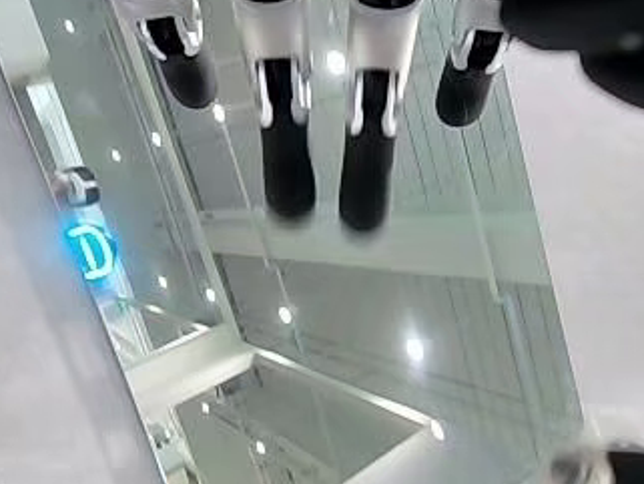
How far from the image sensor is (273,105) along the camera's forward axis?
0.161 meters

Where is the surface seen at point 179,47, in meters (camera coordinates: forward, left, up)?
(0.150, 0.035, 0.047)

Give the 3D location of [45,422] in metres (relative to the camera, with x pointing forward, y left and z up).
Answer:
(0.570, 0.246, -0.160)

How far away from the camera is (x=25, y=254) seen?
0.554 m

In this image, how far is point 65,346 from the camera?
57.7cm

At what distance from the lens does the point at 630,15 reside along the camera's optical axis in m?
0.061

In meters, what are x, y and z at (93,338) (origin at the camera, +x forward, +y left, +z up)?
(0.591, 0.213, -0.089)

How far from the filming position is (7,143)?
54.0 cm

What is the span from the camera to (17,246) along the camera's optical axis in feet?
1.804

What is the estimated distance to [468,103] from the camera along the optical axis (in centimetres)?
18.4

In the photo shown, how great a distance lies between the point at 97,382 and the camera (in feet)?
1.952

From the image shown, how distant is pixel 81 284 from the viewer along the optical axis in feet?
1.911
